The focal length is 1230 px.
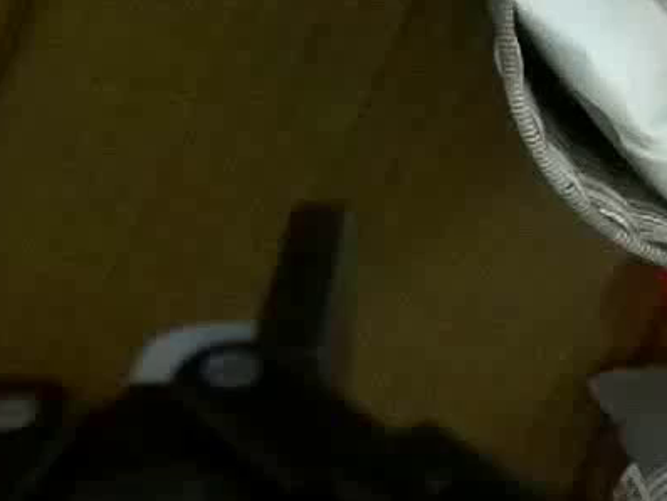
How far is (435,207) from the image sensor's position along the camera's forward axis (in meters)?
0.90

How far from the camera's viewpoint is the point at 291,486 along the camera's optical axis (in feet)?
0.32

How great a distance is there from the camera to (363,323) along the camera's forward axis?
36.37 inches

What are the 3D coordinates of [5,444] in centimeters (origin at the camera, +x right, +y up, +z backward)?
(-2.7, -1.6, -10.8)

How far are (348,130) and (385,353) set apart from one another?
6.82 inches

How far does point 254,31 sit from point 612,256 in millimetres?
314

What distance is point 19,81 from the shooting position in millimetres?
860

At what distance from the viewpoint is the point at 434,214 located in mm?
900

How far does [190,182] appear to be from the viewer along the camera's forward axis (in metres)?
0.88

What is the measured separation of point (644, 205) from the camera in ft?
2.16

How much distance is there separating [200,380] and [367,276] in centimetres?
79.7

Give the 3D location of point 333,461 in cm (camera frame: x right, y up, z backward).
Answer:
(0.0, -1.6, -9.8)

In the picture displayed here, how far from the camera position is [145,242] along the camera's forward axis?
89.7 cm

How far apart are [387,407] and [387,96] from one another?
23.8 centimetres

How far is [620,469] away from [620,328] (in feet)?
0.36

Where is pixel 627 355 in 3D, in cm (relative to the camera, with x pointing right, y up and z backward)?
(22.5, -8.0, -94.0)

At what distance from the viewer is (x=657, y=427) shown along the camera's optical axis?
851 millimetres

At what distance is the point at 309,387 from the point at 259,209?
0.78m
